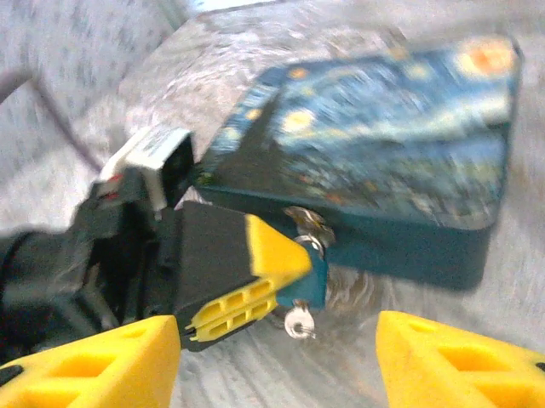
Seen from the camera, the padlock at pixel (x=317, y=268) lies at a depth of 17.4 cm.
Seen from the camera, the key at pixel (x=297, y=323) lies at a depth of 16.8 cm.
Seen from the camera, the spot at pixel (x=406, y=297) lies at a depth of 19.5 cm.
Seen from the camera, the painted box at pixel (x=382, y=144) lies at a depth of 17.2 cm.
